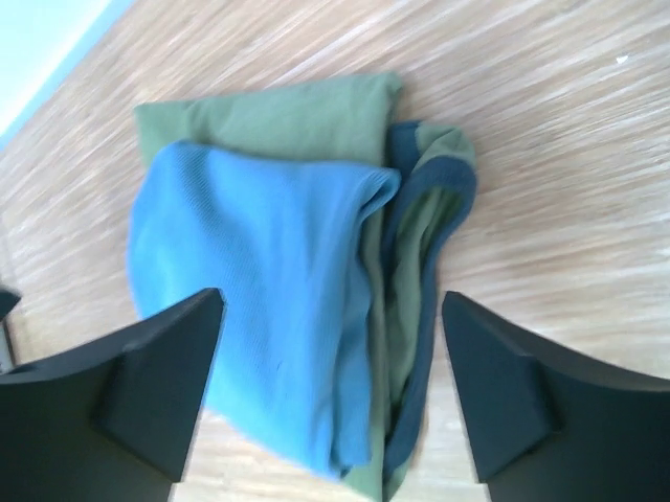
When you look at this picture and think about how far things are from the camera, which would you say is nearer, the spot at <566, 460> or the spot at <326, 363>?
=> the spot at <566, 460>
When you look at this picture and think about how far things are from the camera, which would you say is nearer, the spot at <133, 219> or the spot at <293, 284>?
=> the spot at <293, 284>
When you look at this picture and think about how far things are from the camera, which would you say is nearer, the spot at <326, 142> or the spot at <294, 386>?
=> the spot at <294, 386>
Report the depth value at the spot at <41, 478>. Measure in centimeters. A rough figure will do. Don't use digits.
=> six centimetres
